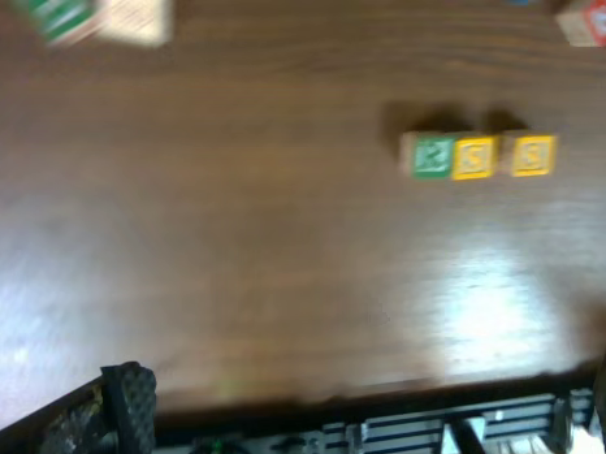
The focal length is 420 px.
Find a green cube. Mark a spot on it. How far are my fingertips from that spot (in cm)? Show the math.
Where the fingertips would meet: at (356, 384), depth ≈ 9.5 cm
Green cube: at (432, 164), depth ≈ 31.3 cm
Forward = object depth - fingertip depth = 31.3 - 9.5 = 21.8 cm
Right of the fingertips ≈ 5.4 cm
Down from the fingertips ≈ -8.6 cm
Distance = √(forward² + right² + down²) = √(21.8² + 5.4² + (-8.6)²) = 24.0 cm
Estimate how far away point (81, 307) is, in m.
0.338
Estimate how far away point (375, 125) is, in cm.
32.4
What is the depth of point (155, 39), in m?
0.252
